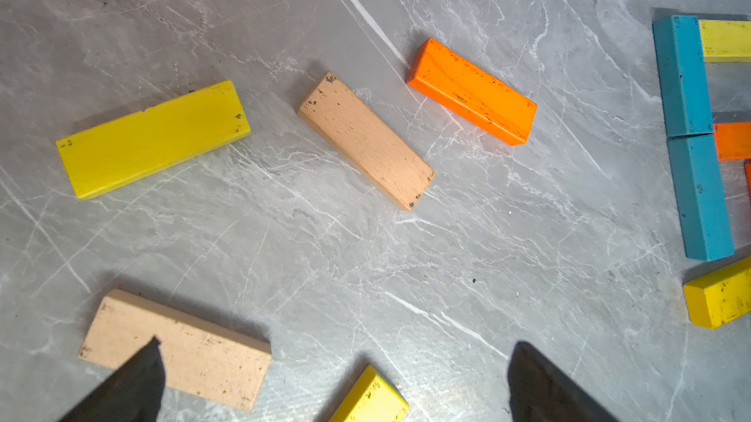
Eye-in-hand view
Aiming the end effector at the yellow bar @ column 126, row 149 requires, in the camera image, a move up.
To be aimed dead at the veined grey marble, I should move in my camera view up.
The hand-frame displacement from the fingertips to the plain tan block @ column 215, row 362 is 6cm left, 8cm down and 6cm forward.
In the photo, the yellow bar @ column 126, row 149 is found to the left of the gripper.
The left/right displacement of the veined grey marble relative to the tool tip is 17cm left.
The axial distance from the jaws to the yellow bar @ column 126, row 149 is 10cm.
